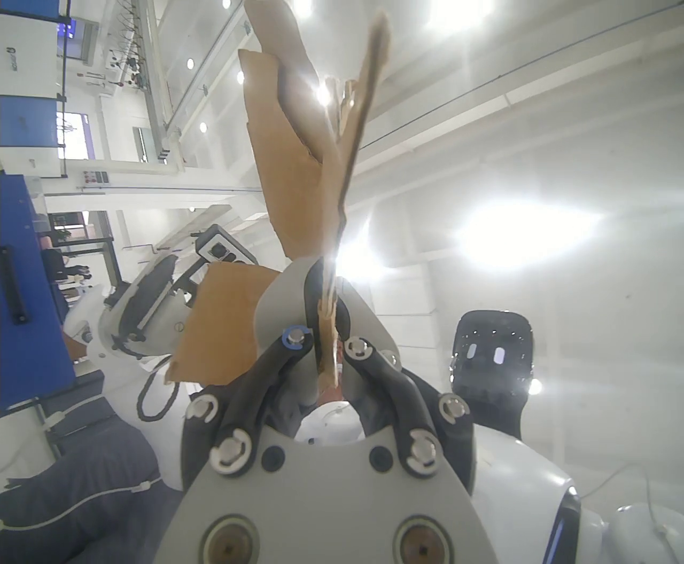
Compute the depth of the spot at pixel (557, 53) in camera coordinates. 118.0 in
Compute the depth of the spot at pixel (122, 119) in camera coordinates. 195.9 in
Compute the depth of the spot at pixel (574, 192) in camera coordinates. 134.2 in
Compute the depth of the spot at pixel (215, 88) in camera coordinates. 178.5 in
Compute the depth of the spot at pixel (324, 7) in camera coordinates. 136.8 in
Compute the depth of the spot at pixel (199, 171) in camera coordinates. 213.6 in
